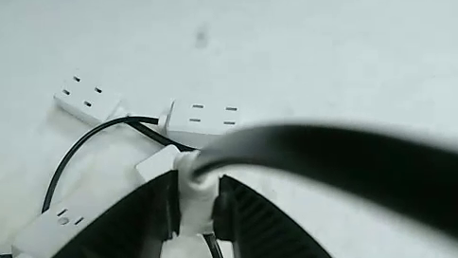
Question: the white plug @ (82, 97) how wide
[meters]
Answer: 0.029 meters.

